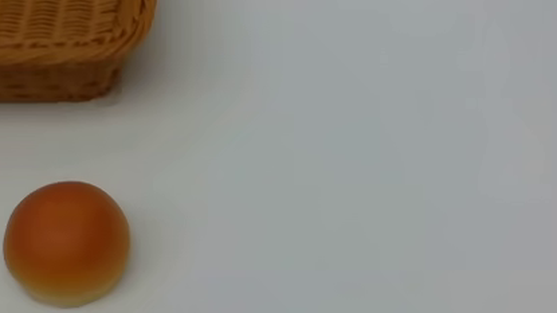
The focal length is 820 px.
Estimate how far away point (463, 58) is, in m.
0.583
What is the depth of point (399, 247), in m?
0.469
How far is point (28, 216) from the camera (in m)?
0.422
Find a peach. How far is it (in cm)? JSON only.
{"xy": [65, 243], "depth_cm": 41.2}
